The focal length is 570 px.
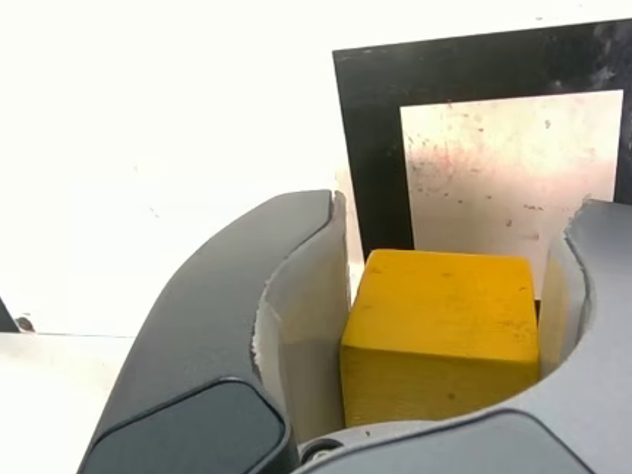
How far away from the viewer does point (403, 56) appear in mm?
163

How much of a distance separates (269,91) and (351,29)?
0.105ft

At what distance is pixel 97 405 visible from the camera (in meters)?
0.284

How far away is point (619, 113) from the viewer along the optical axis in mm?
154

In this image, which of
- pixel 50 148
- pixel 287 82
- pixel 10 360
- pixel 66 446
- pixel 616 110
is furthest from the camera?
pixel 66 446

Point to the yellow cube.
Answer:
(439, 328)

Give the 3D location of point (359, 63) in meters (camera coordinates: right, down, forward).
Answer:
(0.013, -0.050, 0.167)

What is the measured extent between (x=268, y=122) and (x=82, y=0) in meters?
0.067

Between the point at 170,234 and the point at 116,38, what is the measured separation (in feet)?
0.232

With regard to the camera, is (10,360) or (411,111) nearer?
(411,111)

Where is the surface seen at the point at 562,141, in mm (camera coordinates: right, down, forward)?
(71, -28, 162)

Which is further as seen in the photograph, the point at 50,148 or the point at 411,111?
the point at 50,148

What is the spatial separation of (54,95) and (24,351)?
13.8 cm

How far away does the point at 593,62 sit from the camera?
15.0 centimetres

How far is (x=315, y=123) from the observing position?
18.0 cm

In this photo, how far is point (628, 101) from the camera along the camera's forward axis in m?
0.152

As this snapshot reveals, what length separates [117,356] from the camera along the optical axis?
0.857 feet

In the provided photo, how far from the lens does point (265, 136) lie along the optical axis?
0.187 meters
